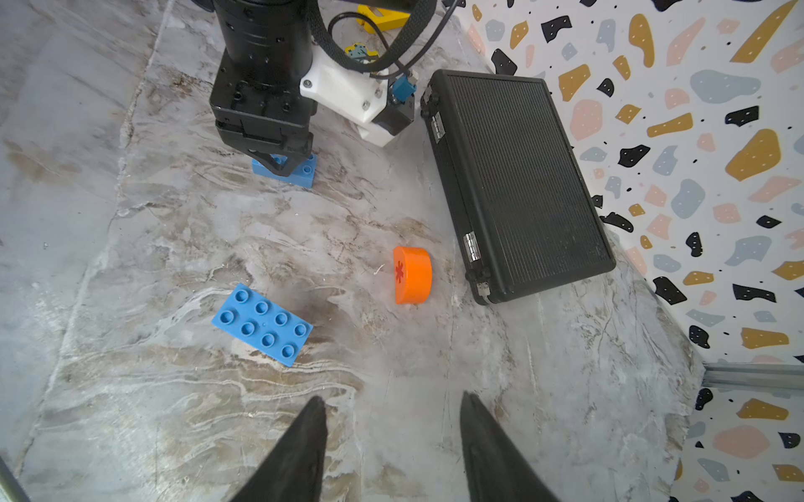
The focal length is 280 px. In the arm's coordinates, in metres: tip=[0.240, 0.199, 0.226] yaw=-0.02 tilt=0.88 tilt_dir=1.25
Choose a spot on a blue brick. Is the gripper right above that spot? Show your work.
Blue brick: pixel (249, 316)
Spot straight below the gripper: (325, 380)
Error right in the image ~ -0.068 m
Error up in the image ~ 0.044 m
Image right, in the arm's axes = (cos(yaw), sin(yaw)) = (cos(-0.02), sin(-0.02)) = (1.000, -0.020)
Image up, in the arm's axes = (-sin(yaw), cos(yaw)) = (0.020, 1.000)
Move = error right * image right + error up * image up = -0.068 * (1.000, -0.020) + 0.044 * (0.020, 1.000) = (-0.067, 0.045) m
Goal = tip + move = (0.240, 0.199) + (-0.067, 0.045) = (0.173, 0.244) m
Length of the move = sqrt((-0.067)**2 + 0.045**2) = 0.081 m
Lined up (within 0.02 m)? 0.081 >= 0.02, so no
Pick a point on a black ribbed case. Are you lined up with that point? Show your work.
Black ribbed case: pixel (529, 227)
Spot straight below the gripper: (325, 380)
Error right in the image ~ 0.227 m
Error up in the image ~ 0.166 m
Image right, in the arm's axes = (cos(yaw), sin(yaw)) = (cos(-0.02), sin(-0.02)) = (1.000, -0.020)
Image up, in the arm's axes = (-sin(yaw), cos(yaw)) = (0.020, 1.000)
Move = error right * image right + error up * image up = 0.227 * (1.000, -0.020) + 0.166 * (0.020, 1.000) = (0.230, 0.161) m
Goal = tip + move = (0.240, 0.199) + (0.230, 0.161) = (0.470, 0.360) m
Length of the move = sqrt(0.230**2 + 0.161**2) = 0.281 m
Lined up (within 0.02 m)? 0.281 >= 0.02, so no
